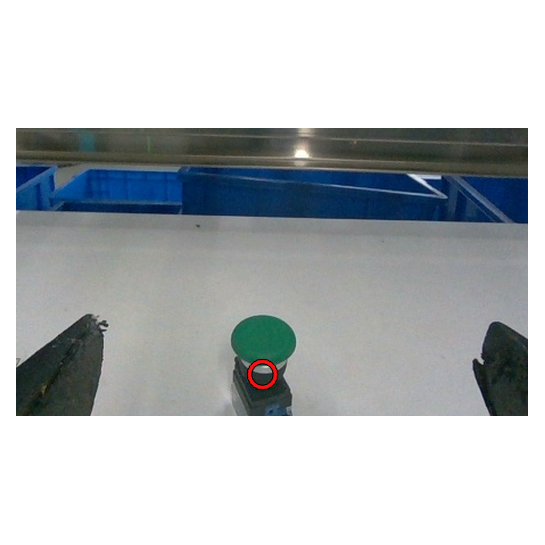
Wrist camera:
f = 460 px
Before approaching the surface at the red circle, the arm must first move 0 centimeters left and 13 centimeters down.
